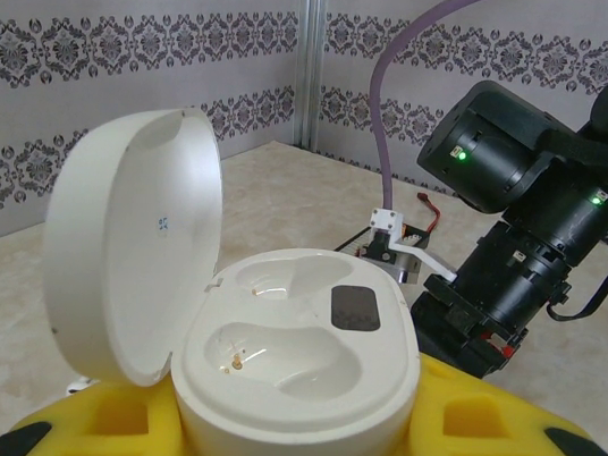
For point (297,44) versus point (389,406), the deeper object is point (297,44).
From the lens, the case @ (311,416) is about 58 mm away.
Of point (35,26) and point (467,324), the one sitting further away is point (35,26).
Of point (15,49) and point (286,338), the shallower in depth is point (286,338).
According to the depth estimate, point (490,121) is 270 mm from the camera.
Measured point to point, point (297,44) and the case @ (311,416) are 861 mm apart.
